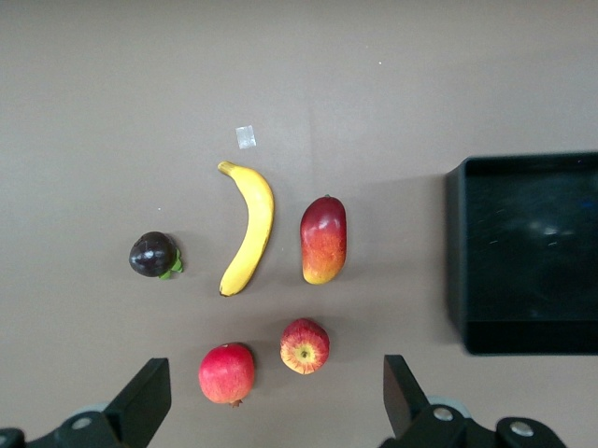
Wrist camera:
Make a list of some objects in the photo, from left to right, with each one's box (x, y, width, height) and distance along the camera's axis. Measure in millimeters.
- red apple: [198, 343, 56, 64]; 483 mm
- yellow banana: [218, 161, 56, 136]; 492 mm
- clear tape piece: [235, 125, 21, 24]; 513 mm
- red apple: [280, 318, 50, 56]; 481 mm
- red apple: [300, 195, 47, 90]; 472 mm
- black plastic bin: [446, 152, 152, 203]; 515 mm

